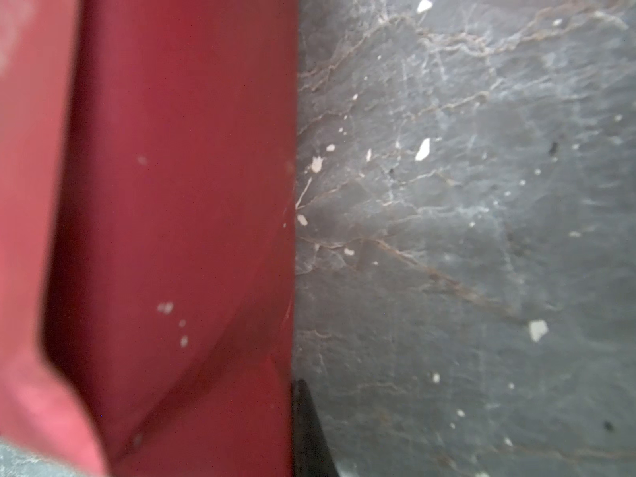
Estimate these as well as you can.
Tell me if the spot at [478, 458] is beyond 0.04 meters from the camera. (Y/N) Y.
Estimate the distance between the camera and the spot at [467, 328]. 0.091 meters.
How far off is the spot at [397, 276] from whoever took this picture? 0.096 meters.
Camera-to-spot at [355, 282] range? 0.099 meters.
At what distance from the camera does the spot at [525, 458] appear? 0.088 meters.
